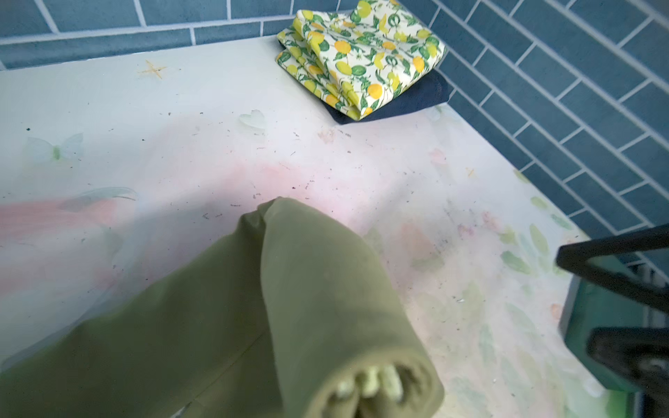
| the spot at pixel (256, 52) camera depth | 36.0 centimetres |
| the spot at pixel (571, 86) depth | 40.2 centimetres |
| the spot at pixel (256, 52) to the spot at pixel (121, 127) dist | 21.8 centimetres |
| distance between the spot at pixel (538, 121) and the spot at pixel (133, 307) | 66.2 centimetres |
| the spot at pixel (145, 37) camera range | 31.7 centimetres |
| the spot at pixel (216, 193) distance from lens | 24.1 centimetres |
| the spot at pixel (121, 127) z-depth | 24.2 centimetres |
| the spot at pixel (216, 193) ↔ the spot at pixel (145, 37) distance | 25.8 centimetres |
